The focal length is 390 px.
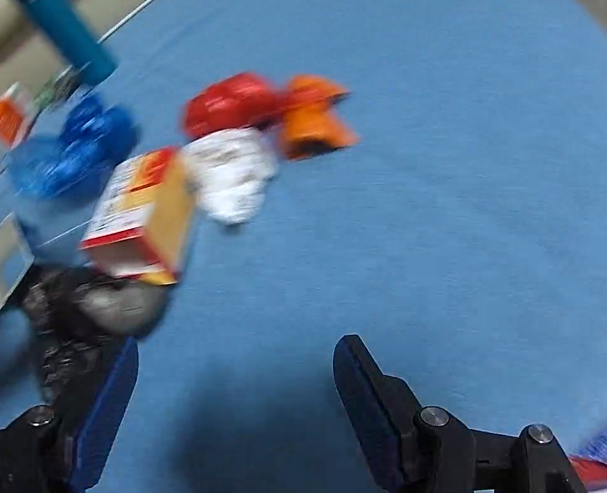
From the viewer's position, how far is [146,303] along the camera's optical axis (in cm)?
21.0

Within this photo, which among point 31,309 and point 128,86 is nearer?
point 31,309

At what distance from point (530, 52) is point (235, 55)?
294 millimetres

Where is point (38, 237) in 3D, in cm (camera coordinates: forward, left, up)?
(32.1, 26.2, 0.8)

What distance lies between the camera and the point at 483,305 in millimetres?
179

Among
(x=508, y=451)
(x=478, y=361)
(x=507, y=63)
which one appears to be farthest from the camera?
(x=507, y=63)

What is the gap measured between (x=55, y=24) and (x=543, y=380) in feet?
2.05

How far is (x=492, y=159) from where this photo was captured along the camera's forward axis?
219 millimetres

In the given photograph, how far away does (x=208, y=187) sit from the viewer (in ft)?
0.79

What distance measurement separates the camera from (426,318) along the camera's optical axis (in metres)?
0.18

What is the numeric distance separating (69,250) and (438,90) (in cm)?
33.0

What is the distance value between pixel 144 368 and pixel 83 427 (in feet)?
0.53

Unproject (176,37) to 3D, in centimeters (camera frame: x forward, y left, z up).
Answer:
(45.9, 16.5, 29.2)

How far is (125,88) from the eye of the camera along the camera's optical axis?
423mm

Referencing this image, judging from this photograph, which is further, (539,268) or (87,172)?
(87,172)

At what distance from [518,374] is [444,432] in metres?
0.11

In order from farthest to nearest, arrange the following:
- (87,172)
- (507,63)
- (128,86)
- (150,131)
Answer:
(128,86) → (150,131) → (87,172) → (507,63)

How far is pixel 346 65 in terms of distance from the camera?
0.31 meters

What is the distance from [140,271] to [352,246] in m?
0.13

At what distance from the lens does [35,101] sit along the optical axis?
522 mm

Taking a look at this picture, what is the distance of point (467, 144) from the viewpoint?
0.23 m

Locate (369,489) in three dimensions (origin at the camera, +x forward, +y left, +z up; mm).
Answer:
(150, -35, -109)
